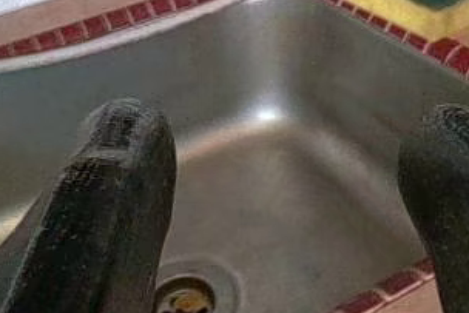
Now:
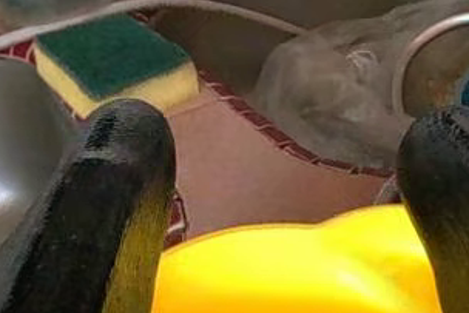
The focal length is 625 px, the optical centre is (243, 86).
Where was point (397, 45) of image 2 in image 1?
out of view
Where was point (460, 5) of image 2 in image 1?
out of view
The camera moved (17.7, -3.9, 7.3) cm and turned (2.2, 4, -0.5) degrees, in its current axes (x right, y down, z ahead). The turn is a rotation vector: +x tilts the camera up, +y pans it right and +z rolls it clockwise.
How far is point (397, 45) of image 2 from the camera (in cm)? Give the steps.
Match in image 1: out of view, so can't triangulate
Depth: about 60.2 cm
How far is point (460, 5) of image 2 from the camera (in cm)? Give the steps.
Match in image 1: out of view, so can't triangulate
Depth: about 64.0 cm
